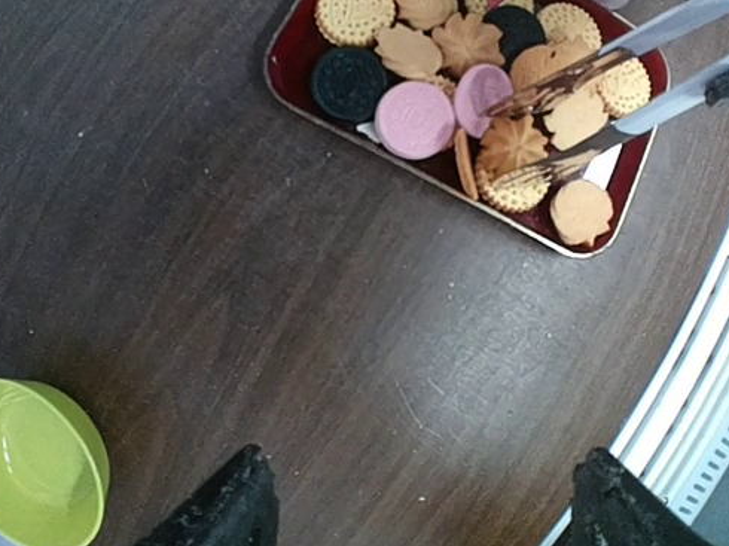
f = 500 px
From the camera's view, which side of the gripper is the cookie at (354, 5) not on, right or left? Answer: right
Where should a text box go to avoid covering the lime green bowl at (27, 451), right or left? Answer: right
